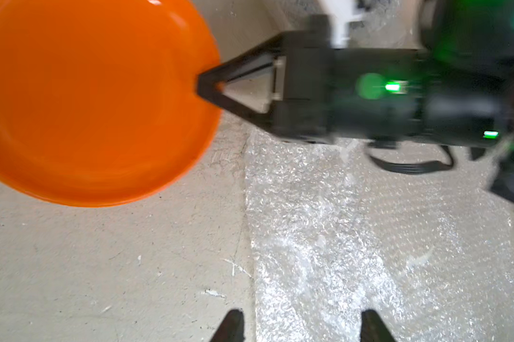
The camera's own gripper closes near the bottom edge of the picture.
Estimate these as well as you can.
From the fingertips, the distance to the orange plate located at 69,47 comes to 0.265 m.
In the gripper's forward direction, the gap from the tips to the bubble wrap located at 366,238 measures 0.216 m.
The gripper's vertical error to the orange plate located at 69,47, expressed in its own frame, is 0.041 m up.
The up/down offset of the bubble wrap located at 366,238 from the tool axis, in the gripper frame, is 0.160 m down.
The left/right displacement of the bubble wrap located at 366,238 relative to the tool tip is 0.072 m to the right.
